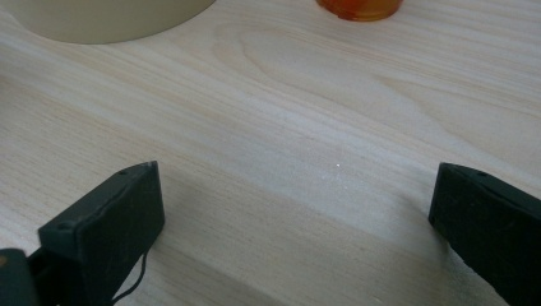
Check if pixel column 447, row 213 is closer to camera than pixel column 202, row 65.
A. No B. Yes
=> B.
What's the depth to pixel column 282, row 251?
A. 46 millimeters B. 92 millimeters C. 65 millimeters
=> B.
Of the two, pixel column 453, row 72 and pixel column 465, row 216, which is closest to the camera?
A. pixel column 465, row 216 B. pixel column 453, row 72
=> A.
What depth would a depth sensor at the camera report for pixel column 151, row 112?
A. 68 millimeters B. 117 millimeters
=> B.
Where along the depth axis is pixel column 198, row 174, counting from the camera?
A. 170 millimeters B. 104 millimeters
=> B.
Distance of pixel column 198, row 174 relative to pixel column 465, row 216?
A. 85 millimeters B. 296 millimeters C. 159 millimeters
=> A.
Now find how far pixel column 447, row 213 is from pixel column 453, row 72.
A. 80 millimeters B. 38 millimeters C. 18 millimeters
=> A.
